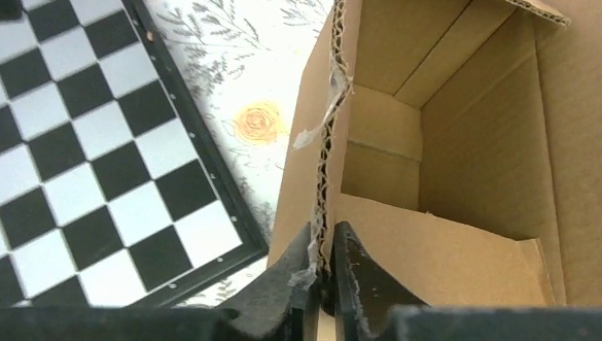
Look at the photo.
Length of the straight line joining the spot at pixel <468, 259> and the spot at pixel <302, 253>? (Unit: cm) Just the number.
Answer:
10
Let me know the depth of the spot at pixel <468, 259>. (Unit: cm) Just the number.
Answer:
18
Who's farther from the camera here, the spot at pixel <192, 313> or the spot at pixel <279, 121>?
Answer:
spot at pixel <279, 121>
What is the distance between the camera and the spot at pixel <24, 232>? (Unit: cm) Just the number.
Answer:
32
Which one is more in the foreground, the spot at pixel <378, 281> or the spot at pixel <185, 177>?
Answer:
spot at pixel <378, 281>
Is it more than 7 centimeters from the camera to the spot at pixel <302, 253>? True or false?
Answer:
true
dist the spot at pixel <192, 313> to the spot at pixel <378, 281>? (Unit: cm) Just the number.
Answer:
6
